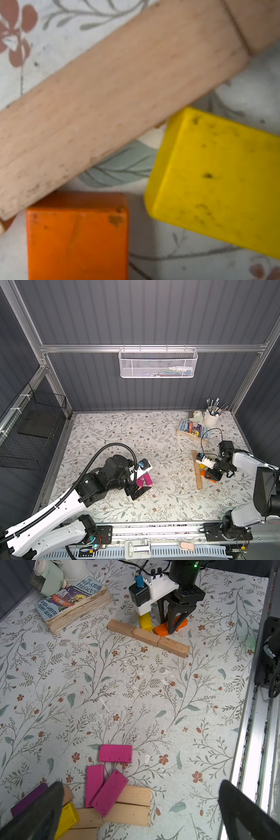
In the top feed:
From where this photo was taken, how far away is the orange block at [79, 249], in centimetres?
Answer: 8.0 centimetres
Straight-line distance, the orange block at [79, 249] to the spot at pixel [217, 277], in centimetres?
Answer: 5.0 centimetres
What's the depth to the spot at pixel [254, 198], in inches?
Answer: 3.3 inches
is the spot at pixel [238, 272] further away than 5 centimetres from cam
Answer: Yes
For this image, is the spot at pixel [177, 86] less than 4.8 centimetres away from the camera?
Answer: No
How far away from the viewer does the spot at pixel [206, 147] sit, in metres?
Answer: 0.080 metres
